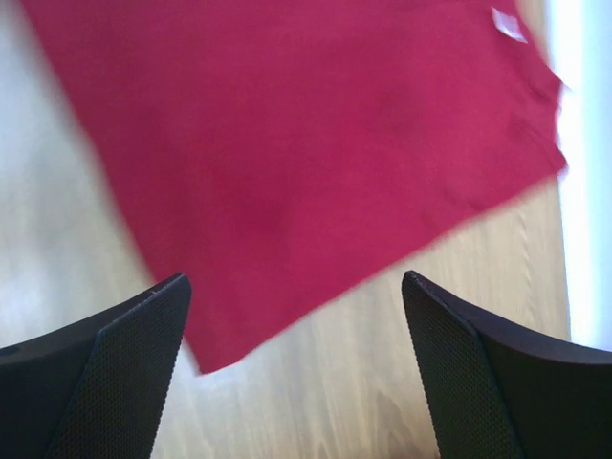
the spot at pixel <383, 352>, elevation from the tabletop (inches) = 0
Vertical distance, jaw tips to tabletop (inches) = 5
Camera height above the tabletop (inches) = 10
